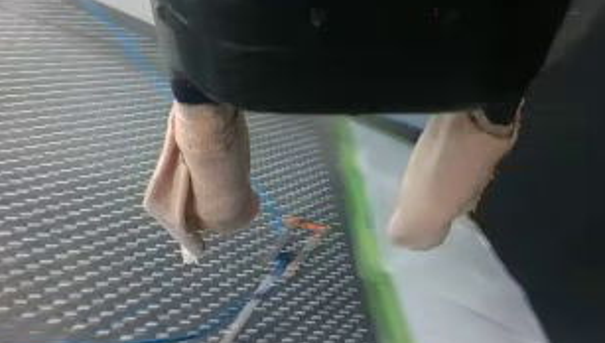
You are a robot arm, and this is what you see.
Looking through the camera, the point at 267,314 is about 62 centimetres away.
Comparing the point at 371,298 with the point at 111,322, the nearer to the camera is the point at 111,322.
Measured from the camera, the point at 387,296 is 75 centimetres away.
